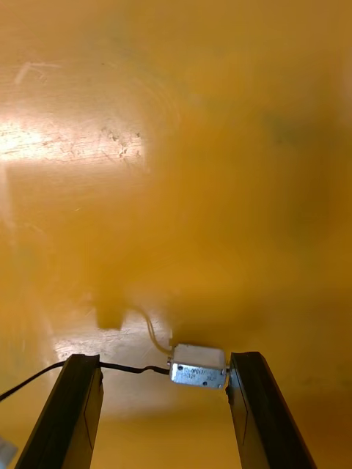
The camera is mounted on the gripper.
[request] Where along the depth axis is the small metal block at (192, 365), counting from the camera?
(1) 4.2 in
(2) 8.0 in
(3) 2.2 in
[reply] 1
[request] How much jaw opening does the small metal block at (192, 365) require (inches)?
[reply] 0.5 in
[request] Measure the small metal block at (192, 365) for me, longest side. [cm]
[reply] 2.0 cm
